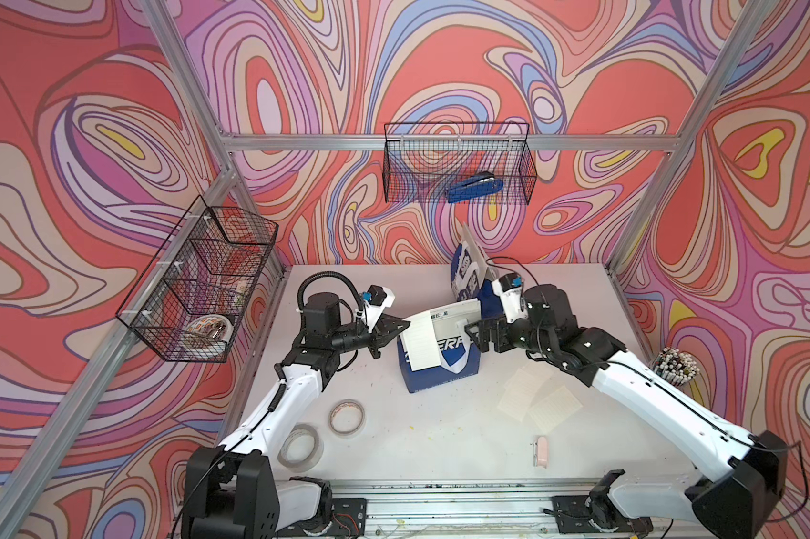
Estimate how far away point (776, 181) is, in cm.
66.8
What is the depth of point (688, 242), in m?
0.897
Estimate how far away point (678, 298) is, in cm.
93.9
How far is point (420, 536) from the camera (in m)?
0.731
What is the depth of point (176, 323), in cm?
71.7
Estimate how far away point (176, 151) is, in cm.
76.9
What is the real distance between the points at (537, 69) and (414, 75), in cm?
28.8
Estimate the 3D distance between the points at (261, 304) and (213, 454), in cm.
81.6
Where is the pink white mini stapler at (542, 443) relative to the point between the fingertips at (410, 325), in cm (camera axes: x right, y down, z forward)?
30.6, 27.9, 5.1
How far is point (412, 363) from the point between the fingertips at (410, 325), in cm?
9.9
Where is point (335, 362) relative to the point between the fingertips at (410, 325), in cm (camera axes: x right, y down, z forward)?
-13.1, 5.9, -12.6
